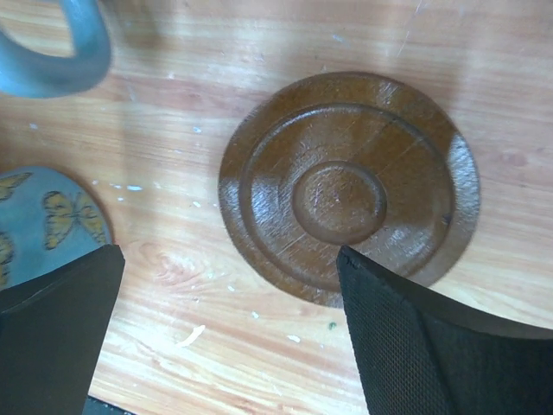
The camera depth at the spot at pixel column 209, row 305 is 224 mm.
The camera depth at the spot at pixel column 431, row 371 is 78 mm.
The camera depth at the spot at pixel column 101, row 207 is 212 mm.
The camera depth at the spot at pixel column 159, row 110 is 177 mm.
The camera depth at the spot at pixel column 133, row 147 is 190 mm.
